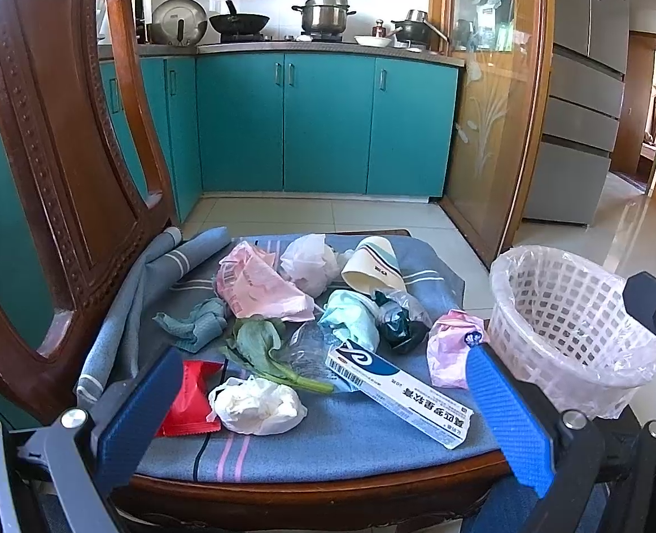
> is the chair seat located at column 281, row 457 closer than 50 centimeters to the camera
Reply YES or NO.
YES
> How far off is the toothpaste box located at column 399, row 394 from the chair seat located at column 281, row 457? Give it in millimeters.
About 108 millimeters, straight-line.
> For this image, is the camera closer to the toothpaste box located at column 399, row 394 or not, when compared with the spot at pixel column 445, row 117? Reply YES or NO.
YES
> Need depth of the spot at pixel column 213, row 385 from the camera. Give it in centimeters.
The spot at pixel column 213, row 385 sits about 30.1 centimeters away.
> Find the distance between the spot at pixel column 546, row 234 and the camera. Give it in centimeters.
163.3 centimeters or so.
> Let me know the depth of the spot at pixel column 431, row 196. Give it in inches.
Around 70.6 inches.
